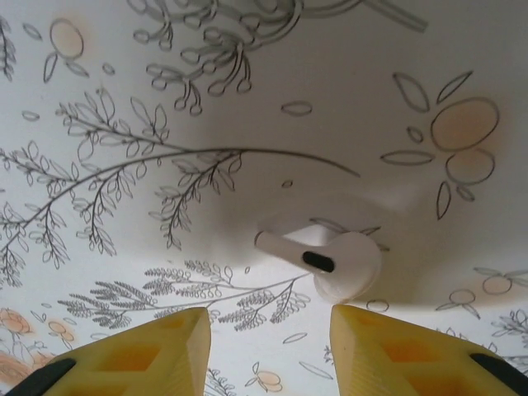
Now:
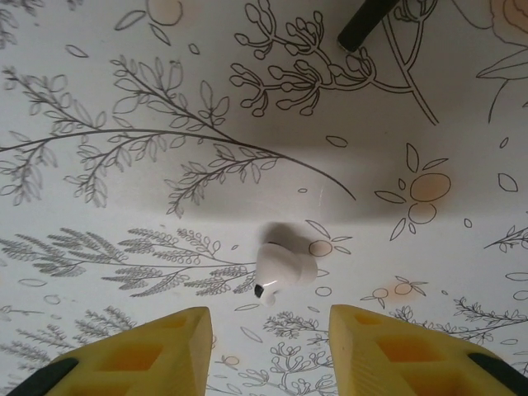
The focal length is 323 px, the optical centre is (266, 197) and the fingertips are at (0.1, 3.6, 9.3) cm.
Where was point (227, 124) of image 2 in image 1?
[173, 135]
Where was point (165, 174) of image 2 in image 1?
[146, 207]
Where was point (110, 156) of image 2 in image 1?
[97, 203]
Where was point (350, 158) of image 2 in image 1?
[324, 125]
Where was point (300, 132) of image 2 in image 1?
[249, 114]
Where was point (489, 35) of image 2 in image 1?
out of view
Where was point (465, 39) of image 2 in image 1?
out of view
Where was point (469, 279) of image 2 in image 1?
out of view
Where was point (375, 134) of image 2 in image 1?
[342, 80]
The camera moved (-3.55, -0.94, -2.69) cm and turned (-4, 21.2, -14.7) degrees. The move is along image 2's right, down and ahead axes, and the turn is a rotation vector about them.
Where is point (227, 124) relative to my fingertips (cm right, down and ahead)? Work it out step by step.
Same point in image 1: (173, 135)
Lens distortion: small
Corrected for the turn = (173, 135) rotated by (4, -21.2, 14.7) degrees = (47, 53)
Parallax in x = 47 − 227 = -180 px
Pixels from centre = 47 − 266 = -219 px
Depth = (focal length × move right − pixels from centre × move ahead) / parallax = (323 × (-3.55) − (-219) × (-2.69)) / (-180) = (-1146.65 − 589.11) / (-180) = -1735.76 / (-180) = 9.6 cm
Right of the camera = (x − centre x) × depth / focal length = (227 − 266) × 9.6 / 323 = -1.2 cm
Down from the camera = (y − centre y) × depth / focal length = (124 − 197) × 9.6 / 323 = -2.2 cm
From the fingertips = (right, down, depth) − fingertips = (-1.2, -2.2, 9.6) − (0.1, 3.6, 9.3) = (-1.3, -5.8, 0.3) cm
Between the fingers? no
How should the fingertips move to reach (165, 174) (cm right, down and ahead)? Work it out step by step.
Same point in image 1: (146, 207)
Lens distortion: small
Corrected for the turn = (146, 207) rotated by (4, -21.2, 14.7) degrees = (-15, 127)
Parallax in x = -15 − 165 = -180 px
Pixels from centre = -15 − 266 = -281 px
Depth = (focal length × move right − pixels from centre × move ahead) / parallax = (323 × (-3.55) − (-281) × (-2.69)) / (-180) = (-1146.65 − 755.89) / (-180) = -1902.54 / (-180) = 10.6 cm
Right of the camera = (x − centre x) × depth / focal length = (165 − 266) × 10.6 / 323 = -3.3 cm
Down from the camera = (y − centre y) × depth / focal length = (174 − 197) × 10.6 / 323 = -0.8 cm
From the fingertips = (right, down, depth) − fingertips = (-3.3, -0.8, 10.6) − (0.1, 3.6, 9.3) = (-3.4, -4.4, 1.3) cm
Between the fingers? no
